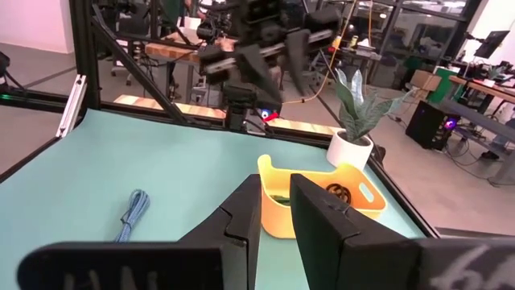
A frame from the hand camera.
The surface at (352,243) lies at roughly six centimetres from the camera.
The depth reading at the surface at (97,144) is fifty-four centimetres.
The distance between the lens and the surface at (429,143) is three hundred four centimetres.
